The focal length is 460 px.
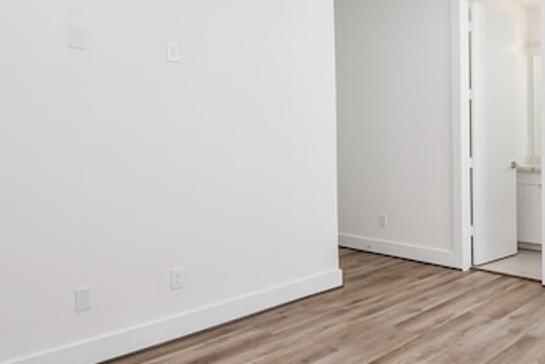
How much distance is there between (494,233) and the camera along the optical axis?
4149 mm

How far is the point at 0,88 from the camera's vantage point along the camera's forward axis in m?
2.37

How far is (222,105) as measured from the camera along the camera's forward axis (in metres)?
3.01

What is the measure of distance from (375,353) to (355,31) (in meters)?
3.48

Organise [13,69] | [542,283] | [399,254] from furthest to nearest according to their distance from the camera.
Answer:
[399,254], [542,283], [13,69]

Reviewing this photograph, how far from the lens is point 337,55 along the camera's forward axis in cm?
504

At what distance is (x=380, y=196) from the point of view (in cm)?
470

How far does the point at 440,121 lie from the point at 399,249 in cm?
135

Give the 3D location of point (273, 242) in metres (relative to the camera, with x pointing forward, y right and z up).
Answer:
(3.32, 0.03, -0.42)

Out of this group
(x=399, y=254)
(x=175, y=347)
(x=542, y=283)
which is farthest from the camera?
(x=399, y=254)

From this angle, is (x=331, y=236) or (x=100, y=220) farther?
(x=331, y=236)

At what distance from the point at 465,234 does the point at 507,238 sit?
2.28ft

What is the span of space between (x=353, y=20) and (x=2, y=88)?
3495 millimetres

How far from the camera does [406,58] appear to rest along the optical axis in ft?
14.1

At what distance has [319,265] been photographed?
360 centimetres

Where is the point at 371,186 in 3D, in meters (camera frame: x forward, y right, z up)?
(4.79, 1.06, -0.05)

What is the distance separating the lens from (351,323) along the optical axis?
295cm

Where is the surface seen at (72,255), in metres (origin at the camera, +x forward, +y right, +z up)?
(2.59, -0.96, -0.35)

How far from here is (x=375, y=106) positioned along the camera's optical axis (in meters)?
4.67

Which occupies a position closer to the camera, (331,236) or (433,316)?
(433,316)

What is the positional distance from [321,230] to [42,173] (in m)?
1.88

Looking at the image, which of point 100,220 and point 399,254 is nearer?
point 100,220

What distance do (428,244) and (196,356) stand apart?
248 cm
